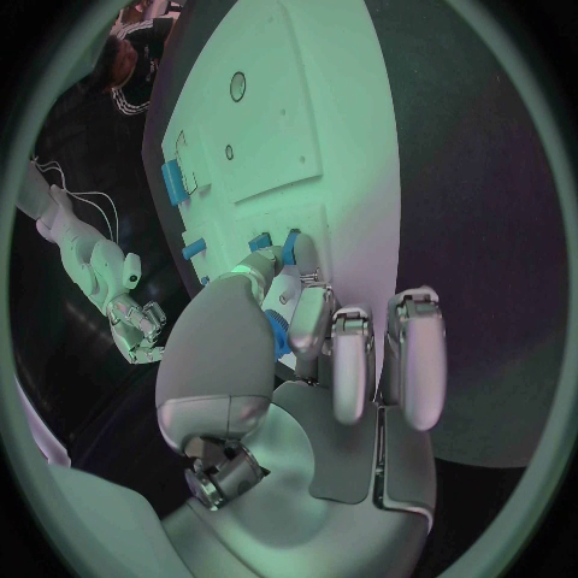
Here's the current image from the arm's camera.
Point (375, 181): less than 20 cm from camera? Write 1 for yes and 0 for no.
1
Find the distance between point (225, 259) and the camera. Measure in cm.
About 24.9 cm.
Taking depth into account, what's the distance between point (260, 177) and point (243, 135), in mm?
About 38 mm.
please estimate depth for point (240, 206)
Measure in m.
About 0.174 m.
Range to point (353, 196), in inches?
About 4.1 in.
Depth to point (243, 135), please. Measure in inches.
About 4.7 in.
